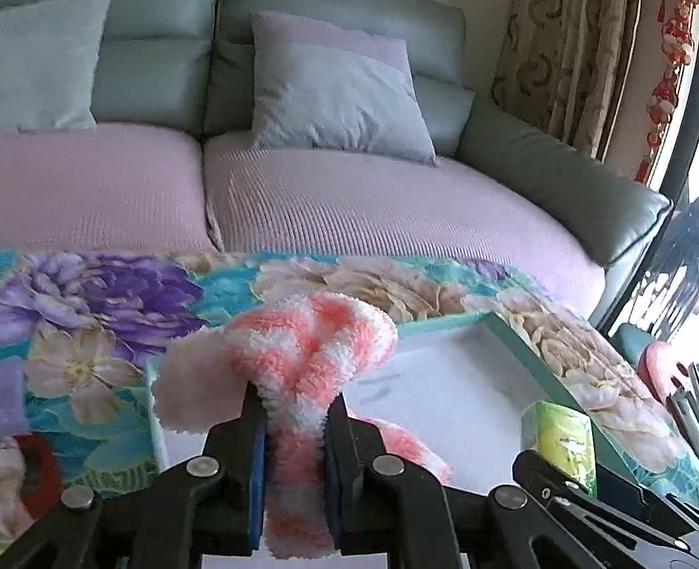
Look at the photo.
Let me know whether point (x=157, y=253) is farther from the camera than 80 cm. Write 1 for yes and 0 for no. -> 0
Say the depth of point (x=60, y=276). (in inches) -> Its depth is about 11 in.
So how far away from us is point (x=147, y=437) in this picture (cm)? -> Roughly 20 cm.
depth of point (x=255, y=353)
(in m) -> 0.11 m.
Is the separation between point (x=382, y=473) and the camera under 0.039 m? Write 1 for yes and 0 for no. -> 0
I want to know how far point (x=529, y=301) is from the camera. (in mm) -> I'd estimate 449 mm.
